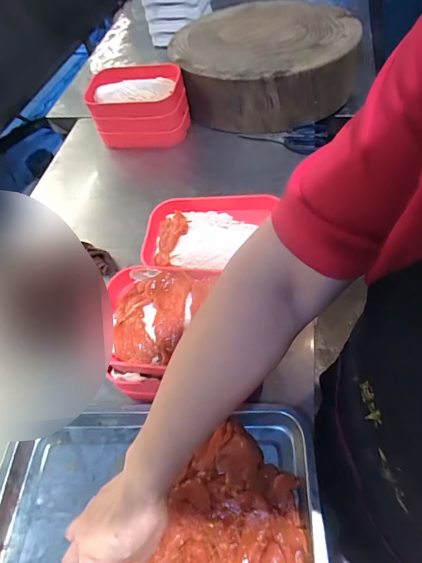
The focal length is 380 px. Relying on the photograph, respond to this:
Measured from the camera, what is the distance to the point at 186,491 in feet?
1.281

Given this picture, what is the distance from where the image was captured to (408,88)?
19.9 cm

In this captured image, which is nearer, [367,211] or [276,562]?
[367,211]

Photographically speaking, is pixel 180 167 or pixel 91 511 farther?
pixel 180 167

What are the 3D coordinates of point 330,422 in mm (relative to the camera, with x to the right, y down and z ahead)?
(217, 256, 683)

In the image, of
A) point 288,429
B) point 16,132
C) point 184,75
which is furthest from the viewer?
point 16,132

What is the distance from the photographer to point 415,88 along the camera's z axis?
0.196 m

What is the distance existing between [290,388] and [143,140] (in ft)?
1.809

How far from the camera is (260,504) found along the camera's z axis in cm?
38.0

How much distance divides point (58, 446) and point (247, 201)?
38.5 cm

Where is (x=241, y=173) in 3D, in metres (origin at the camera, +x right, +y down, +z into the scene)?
(0.059, -0.204, 0.713)

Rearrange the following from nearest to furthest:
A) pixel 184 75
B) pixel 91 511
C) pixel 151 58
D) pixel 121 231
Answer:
1. pixel 91 511
2. pixel 121 231
3. pixel 184 75
4. pixel 151 58

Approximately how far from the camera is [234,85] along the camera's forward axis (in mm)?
694

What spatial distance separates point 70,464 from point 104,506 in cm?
13.0

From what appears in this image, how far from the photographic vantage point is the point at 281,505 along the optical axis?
1.263 ft

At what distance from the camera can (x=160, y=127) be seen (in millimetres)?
729

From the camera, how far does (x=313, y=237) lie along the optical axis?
0.248 metres

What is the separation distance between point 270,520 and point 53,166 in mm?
721

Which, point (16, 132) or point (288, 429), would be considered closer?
point (288, 429)

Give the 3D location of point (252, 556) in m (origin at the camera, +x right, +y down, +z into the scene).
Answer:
(0.040, 0.264, 0.364)

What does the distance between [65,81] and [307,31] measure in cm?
158.3

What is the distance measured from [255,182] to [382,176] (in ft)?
1.652

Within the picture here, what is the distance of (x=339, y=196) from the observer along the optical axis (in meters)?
0.235
